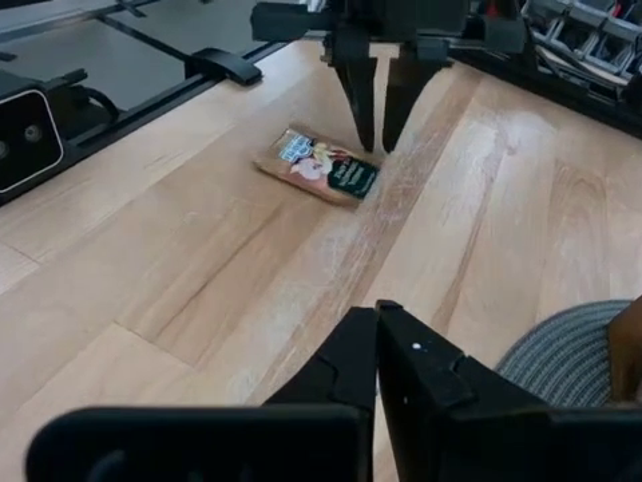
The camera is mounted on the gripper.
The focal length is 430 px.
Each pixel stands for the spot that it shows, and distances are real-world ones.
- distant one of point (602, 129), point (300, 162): Point (602, 129)
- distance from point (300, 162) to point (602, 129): 34.9 cm
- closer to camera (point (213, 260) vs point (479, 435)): Point (479, 435)
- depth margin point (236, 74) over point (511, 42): 5.9 cm
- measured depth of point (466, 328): 23.1 cm
